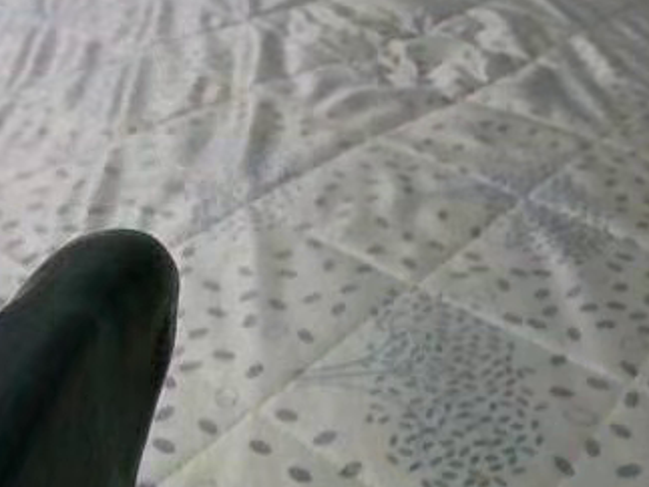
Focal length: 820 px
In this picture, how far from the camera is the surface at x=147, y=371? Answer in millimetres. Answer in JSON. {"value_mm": 94}
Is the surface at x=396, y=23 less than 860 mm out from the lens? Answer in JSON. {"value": true}
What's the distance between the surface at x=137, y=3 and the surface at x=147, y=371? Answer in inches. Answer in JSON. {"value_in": 23.6}
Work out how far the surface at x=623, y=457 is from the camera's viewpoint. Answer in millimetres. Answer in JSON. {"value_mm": 278}
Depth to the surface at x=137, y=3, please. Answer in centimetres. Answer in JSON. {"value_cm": 64.6}
